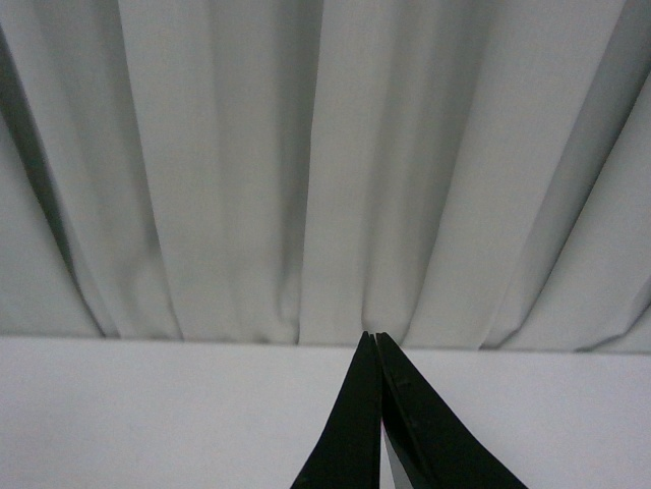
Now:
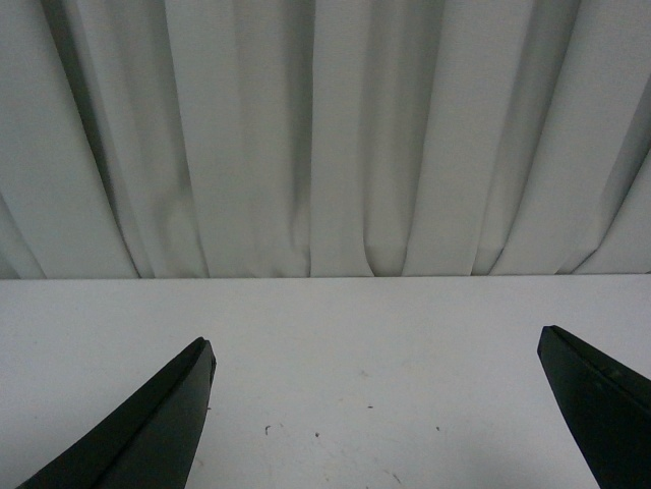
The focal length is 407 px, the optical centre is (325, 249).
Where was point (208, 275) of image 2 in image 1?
[181, 337]
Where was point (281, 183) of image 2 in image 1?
[267, 252]
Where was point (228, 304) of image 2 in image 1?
[202, 379]
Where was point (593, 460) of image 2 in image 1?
on the gripper
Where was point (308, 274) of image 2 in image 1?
[296, 341]
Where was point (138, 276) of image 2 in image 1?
[102, 336]
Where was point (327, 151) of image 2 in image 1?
[323, 222]
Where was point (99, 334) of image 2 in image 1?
[46, 419]
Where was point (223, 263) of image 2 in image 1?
[198, 327]
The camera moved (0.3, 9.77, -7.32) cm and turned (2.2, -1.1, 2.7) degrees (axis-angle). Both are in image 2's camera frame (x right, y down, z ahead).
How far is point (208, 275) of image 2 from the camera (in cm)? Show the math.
Same point in image 1: (181, 337)
Lens distortion: small
Without the rotation = (181, 337) rotated by (-2.2, 1.1, -2.7) degrees = (193, 359)
Shift in y = 359 − 275 = 84 px
Pixels from centre = 359 − 249 = 110 px
Depth = (focal length × move down − pixels from centre × move ahead) ÷ shift = (407 × 9.77 − 110 × (-7.32)) ÷ 84 = (3976.39 − (-805.2)) ÷ 84 = 4781.59 ÷ 84 = 56.9 cm
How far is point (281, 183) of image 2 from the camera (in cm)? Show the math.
Same point in image 1: (267, 252)
Lens distortion: small
Without the rotation = (267, 252) rotated by (-2.2, 1.1, -2.7) degrees = (275, 270)
Shift in y = 270 − 183 = 87 px
Pixels from centre = 270 − 249 = 21 px
Depth = (focal length × move down − pixels from centre × move ahead) ÷ shift = (407 × 9.77 − 21 × (-7.32)) ÷ 87 = (3976.39 − (-153.72)) ÷ 87 = 4130.11 ÷ 87 = 47.5 cm
